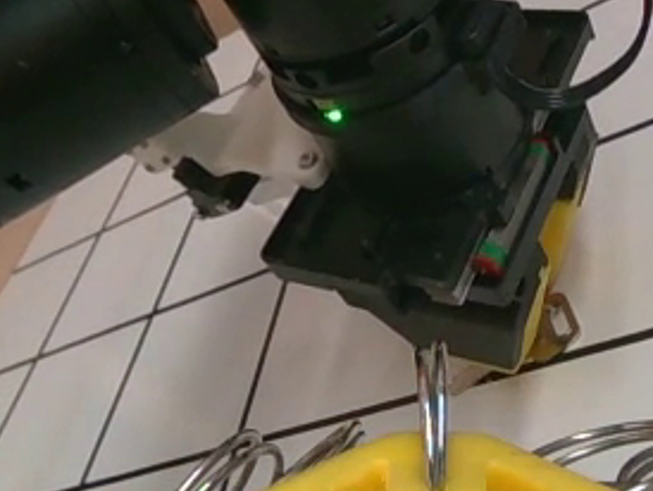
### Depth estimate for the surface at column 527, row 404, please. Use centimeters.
31.3 cm

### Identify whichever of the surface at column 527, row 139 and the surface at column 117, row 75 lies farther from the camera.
The surface at column 527, row 139

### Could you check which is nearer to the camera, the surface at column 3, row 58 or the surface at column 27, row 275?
The surface at column 3, row 58

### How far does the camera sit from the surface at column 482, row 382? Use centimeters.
33.3 cm

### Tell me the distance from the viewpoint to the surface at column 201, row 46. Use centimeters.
20.0 cm

